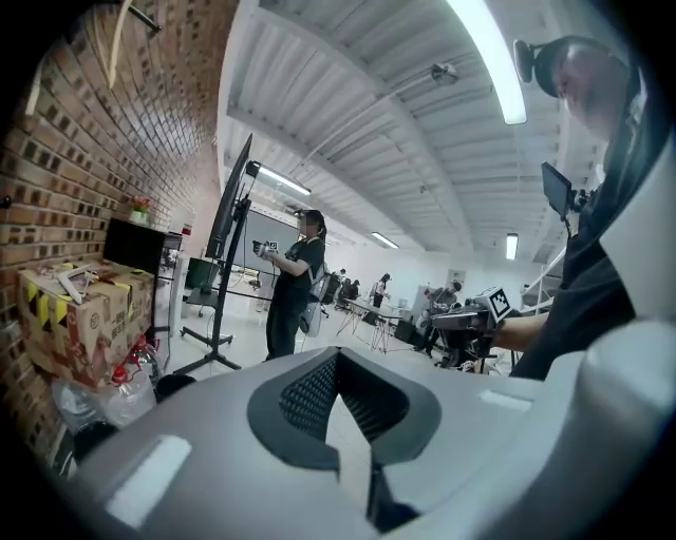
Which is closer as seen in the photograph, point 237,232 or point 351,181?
point 237,232

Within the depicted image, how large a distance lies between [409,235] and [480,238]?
183.7cm

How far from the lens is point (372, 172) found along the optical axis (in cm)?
240.5

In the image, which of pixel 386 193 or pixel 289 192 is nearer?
pixel 386 193

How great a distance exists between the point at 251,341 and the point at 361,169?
3053 mm

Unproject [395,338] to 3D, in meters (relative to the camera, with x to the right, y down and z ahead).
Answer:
(1.440, 1.706, 3.566)

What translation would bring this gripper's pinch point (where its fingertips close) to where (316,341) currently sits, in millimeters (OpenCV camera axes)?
(-326, 1098, 2253)

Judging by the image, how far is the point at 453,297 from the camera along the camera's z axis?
2.403 m

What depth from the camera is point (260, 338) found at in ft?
6.214

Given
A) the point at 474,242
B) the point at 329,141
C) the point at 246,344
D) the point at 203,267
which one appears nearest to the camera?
the point at 246,344

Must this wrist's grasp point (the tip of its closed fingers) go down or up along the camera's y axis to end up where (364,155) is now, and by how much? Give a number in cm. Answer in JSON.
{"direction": "up", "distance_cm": 175.3}

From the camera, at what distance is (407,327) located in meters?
3.584

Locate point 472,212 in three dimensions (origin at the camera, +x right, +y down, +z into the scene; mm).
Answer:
(2582, -1065, 2381)

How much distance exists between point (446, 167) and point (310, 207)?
3.209 metres

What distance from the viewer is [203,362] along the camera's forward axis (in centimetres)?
95.1

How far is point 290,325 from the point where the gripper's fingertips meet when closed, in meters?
1.174

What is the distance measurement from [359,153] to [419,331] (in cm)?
372.0

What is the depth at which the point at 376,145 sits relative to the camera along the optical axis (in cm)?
180.8

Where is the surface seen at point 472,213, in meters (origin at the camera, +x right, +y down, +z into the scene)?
(2.605, -1.055, 2.405)

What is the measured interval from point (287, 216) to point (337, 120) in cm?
360.1

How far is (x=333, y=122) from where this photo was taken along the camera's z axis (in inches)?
63.58

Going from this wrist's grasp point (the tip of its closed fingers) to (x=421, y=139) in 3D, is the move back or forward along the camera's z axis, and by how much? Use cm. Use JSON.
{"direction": "forward", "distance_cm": 125.5}

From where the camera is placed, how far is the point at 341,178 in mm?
2576

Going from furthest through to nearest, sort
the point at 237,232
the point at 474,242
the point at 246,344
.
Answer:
the point at 474,242 > the point at 246,344 > the point at 237,232

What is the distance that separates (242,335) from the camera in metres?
1.777

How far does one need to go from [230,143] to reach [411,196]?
11.885 feet
